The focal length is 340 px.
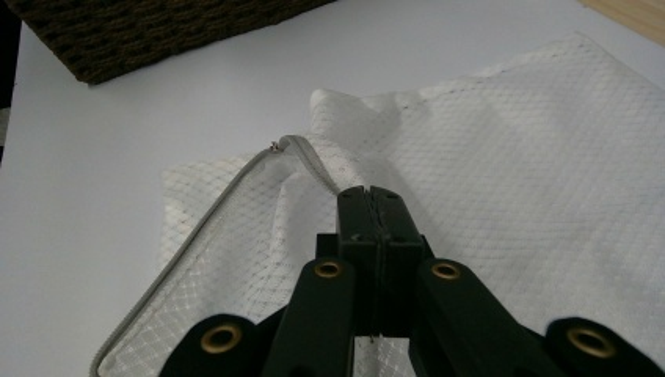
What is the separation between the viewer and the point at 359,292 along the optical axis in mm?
78

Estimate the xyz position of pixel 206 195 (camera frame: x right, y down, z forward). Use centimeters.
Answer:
(-8.3, 0.5, 22.4)

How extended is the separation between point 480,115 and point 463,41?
0.289 ft

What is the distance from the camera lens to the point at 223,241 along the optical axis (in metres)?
0.190

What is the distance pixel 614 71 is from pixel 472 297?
0.898 feet

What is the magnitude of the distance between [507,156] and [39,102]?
0.403 metres

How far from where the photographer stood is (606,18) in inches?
11.14

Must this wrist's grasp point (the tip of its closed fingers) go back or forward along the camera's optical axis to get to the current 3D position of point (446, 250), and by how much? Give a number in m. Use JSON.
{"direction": "forward", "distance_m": 0.077}

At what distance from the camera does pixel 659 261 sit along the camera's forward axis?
17.2 centimetres

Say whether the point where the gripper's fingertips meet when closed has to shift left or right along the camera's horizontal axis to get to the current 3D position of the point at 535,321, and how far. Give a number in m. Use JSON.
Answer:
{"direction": "right", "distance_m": 0.090}

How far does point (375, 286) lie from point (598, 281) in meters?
0.157

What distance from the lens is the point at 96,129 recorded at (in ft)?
0.948

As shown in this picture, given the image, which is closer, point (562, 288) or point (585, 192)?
point (562, 288)

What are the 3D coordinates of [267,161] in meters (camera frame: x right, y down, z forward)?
(-0.040, -0.017, 0.211)

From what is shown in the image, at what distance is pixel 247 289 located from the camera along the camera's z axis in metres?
0.177

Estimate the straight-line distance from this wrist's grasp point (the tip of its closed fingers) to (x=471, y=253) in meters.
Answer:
0.105

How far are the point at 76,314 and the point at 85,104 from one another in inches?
7.85

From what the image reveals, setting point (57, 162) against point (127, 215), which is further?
point (57, 162)

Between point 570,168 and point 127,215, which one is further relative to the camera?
point 127,215

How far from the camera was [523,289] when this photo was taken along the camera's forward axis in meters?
0.173

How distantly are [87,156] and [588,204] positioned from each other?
356 mm

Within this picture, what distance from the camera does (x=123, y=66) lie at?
31.6 cm

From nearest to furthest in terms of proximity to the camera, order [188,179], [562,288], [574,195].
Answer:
[562,288]
[574,195]
[188,179]

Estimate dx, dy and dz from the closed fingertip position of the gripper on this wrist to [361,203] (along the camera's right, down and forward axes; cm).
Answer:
(0.0, -0.2, -1.2)

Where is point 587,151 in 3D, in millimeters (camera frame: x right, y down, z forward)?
(161, -23, 213)

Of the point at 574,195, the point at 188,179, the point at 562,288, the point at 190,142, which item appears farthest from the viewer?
the point at 190,142

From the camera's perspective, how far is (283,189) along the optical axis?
0.194m
